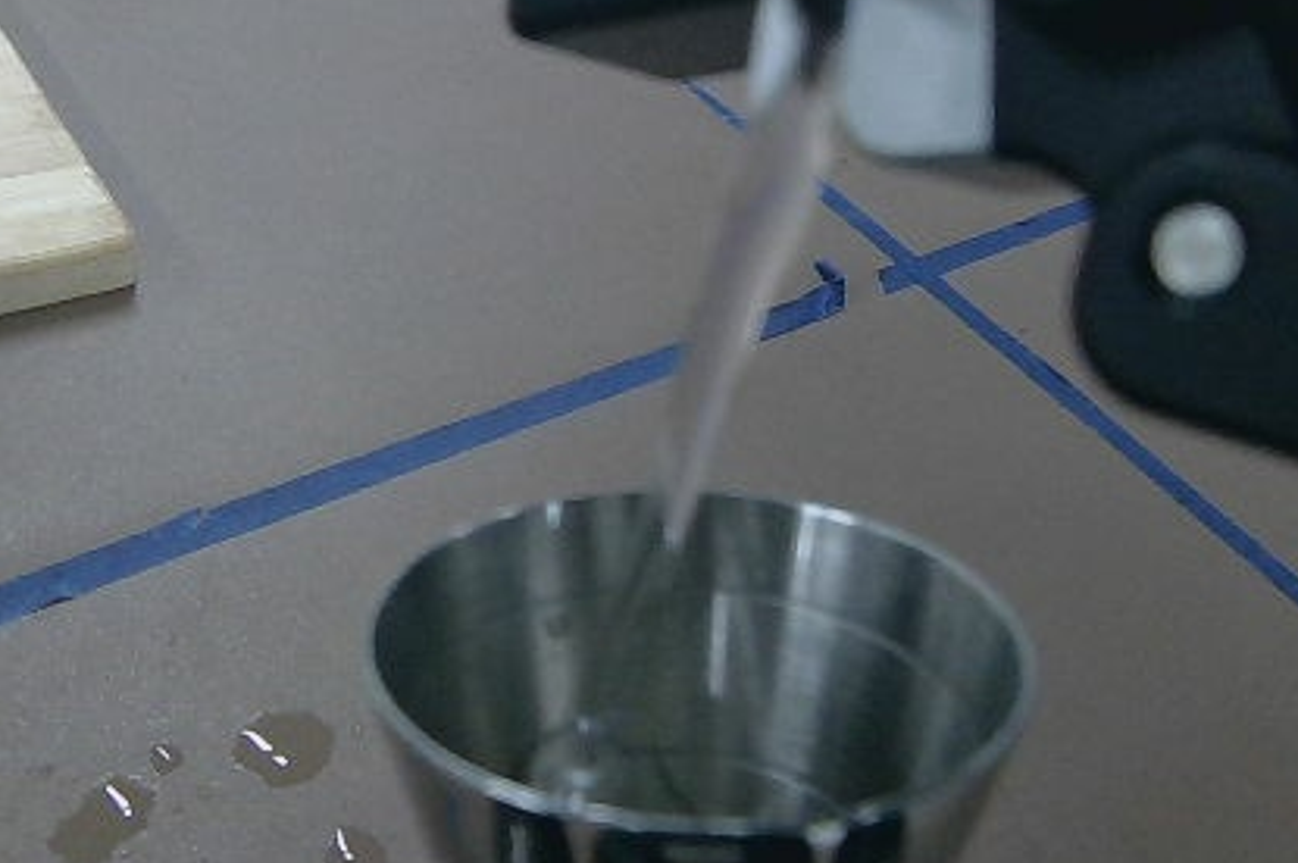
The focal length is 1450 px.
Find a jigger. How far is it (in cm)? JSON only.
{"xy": [695, 833], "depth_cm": 11.5}
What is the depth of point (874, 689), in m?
0.154
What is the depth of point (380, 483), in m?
0.366
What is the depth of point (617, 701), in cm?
16.1
